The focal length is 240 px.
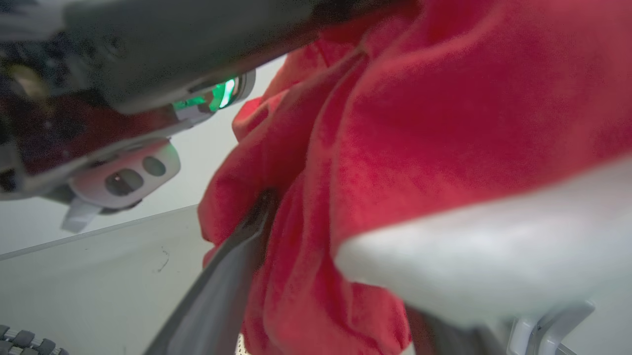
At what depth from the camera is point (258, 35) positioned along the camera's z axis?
60 millimetres

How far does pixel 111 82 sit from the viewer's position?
65mm

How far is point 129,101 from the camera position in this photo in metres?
0.069

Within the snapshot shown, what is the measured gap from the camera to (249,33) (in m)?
0.060
